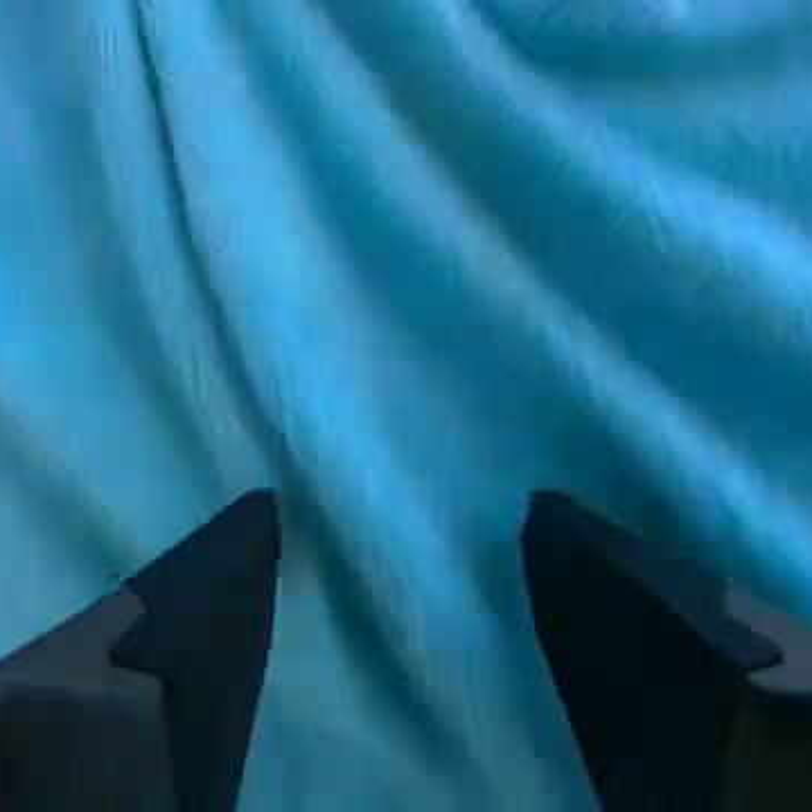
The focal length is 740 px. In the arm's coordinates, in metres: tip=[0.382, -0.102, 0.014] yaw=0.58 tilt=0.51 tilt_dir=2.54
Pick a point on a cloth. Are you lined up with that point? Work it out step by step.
Cloth: pixel (400, 452)
Where the gripper would land: (421, 528)
Offset right in the picture ≈ -0.003 m
Offset up in the picture ≈ 0.012 m
Picture right, in the arm's axes = (cos(yaw), sin(yaw)) = (cos(0.58), sin(0.58)) = (0.836, 0.548)
Picture up, in the arm's axes = (-sin(yaw), cos(yaw)) = (-0.548, 0.836)
Move = offset right * picture right + offset up * picture up = -0.003 * (0.836, 0.548) + 0.012 * (-0.548, 0.836) = (-0.009, 0.008) m
Goal = tip + move = (0.382, -0.102) + (-0.009, 0.008) = (0.373, -0.094) m
Length of the move = sqrt((-0.009)^2 + 0.008^2) = 0.012 m
Lined up (within 0.02 m)? 0.012 < 0.02, so yes
